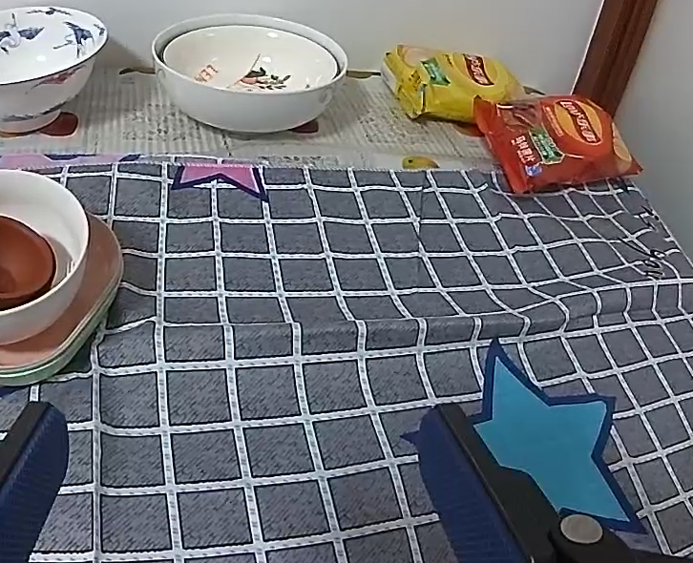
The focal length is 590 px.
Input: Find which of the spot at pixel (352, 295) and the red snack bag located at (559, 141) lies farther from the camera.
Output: the red snack bag located at (559, 141)
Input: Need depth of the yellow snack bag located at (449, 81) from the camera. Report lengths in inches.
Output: 24.7 in
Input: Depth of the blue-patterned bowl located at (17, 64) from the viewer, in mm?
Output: 530 mm
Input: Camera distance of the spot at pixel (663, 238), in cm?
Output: 60.0 cm
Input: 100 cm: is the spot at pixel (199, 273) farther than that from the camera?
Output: no
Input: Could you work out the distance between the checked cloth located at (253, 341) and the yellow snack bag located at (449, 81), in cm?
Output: 41.1 cm
